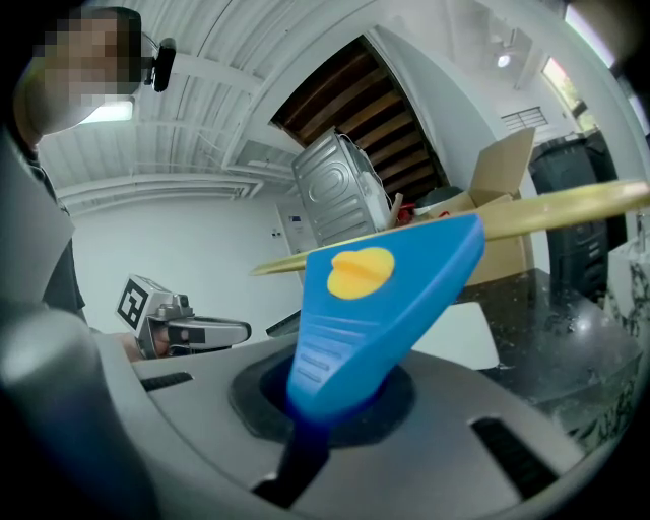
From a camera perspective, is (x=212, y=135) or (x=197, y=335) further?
(x=212, y=135)

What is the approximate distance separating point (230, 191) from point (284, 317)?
7.135ft

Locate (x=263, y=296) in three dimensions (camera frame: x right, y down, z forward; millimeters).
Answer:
(-942, 599, 2183)

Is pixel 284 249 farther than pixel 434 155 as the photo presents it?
Yes

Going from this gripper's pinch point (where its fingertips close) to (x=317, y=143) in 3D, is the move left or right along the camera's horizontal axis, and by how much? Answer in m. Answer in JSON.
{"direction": "left", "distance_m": 0.056}

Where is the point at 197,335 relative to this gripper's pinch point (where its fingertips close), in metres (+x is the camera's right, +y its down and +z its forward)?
(-0.145, 0.041, 0.031)

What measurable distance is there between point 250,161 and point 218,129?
0.550m

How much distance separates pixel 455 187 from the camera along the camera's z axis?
104.1 centimetres

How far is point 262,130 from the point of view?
1.312m

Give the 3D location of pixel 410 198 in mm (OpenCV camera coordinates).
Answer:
(1347, -920, 2172)

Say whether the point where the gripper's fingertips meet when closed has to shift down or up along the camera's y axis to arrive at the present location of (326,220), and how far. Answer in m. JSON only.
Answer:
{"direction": "up", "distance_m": 0.308}

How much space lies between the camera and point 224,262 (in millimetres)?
1892

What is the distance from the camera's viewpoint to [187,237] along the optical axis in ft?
5.197

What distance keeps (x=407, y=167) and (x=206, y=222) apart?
283.0cm

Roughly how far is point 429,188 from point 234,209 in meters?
3.040

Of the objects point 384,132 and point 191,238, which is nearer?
point 384,132

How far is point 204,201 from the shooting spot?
1830 mm

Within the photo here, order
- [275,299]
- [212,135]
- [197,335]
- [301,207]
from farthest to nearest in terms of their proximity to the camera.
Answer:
[301,207], [275,299], [212,135], [197,335]

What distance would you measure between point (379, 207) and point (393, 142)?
136.2 centimetres

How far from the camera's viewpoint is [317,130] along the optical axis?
4.730 ft

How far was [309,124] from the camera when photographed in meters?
1.427

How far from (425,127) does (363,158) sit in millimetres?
1154

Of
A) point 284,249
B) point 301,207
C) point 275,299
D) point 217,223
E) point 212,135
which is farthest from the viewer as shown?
point 301,207

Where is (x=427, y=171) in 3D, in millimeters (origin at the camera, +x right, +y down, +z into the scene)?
(1396, -1179, 1732)

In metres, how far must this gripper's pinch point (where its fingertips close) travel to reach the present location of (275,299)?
2.432

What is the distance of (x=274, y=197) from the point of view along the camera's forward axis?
2.819 meters

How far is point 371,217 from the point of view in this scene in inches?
35.55
